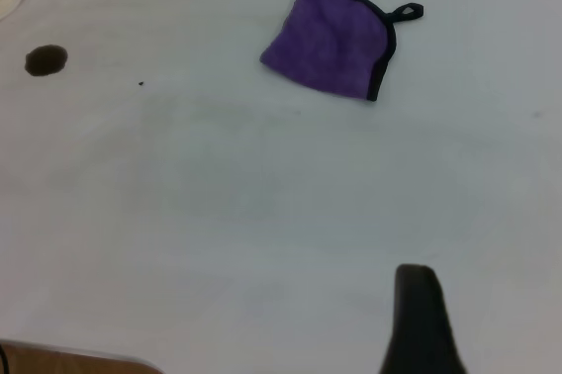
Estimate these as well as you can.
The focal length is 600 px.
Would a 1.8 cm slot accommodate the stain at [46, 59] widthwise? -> No
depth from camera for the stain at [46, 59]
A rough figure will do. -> 0.59 m
